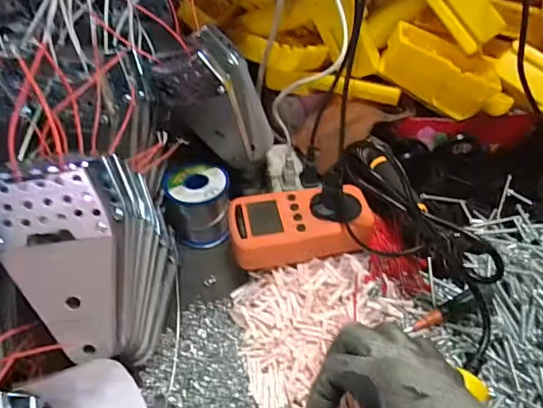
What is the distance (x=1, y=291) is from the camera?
295mm

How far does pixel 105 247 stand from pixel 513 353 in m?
0.312

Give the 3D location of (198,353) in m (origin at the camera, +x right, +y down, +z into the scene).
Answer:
(-0.060, 0.122, 0.382)

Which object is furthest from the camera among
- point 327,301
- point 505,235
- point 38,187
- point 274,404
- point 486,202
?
point 486,202

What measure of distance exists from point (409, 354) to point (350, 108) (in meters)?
0.306

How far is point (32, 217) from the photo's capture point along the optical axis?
0.870 ft

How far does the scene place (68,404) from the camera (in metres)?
0.328

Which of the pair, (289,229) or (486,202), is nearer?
(289,229)

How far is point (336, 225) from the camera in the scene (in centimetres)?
41.4

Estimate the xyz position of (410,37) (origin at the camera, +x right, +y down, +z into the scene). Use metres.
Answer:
(0.143, -0.171, 0.479)

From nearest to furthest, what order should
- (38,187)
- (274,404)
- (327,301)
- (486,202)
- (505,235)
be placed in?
(38,187) → (274,404) → (327,301) → (505,235) → (486,202)

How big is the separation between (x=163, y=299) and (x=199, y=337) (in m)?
0.052

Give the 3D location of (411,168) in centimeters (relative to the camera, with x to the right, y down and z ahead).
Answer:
(15.0, -3.8, 50.2)

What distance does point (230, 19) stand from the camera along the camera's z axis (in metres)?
0.529

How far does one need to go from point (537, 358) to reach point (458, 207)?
16.9cm

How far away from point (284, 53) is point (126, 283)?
0.283 metres

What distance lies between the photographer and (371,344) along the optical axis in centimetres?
28.8

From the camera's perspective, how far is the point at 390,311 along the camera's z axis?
1.292 feet

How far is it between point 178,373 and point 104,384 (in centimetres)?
6.2

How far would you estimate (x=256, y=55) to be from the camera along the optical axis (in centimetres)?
50.3

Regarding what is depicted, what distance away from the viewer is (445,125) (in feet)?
1.665

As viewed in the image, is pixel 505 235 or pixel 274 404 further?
pixel 505 235

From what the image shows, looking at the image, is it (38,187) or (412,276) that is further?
(412,276)
